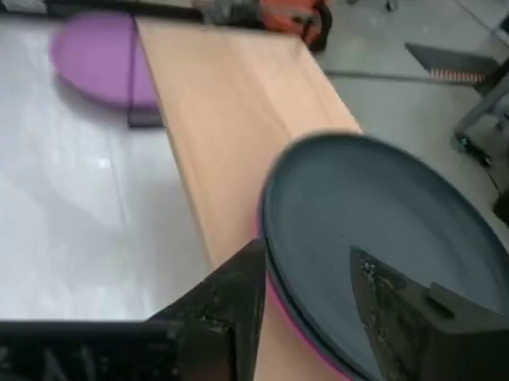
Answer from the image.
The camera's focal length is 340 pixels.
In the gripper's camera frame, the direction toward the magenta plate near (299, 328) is down.
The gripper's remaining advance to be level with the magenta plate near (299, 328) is 3.3 cm.
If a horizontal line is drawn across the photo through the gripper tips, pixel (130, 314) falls below it.
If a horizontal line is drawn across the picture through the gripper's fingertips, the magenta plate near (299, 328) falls below it.
